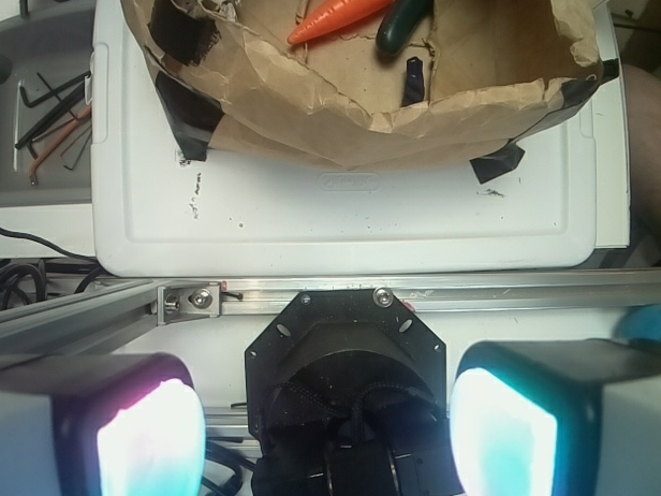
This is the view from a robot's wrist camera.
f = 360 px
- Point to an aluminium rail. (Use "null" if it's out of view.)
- [348, 282]
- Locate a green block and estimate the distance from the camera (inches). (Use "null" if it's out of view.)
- null
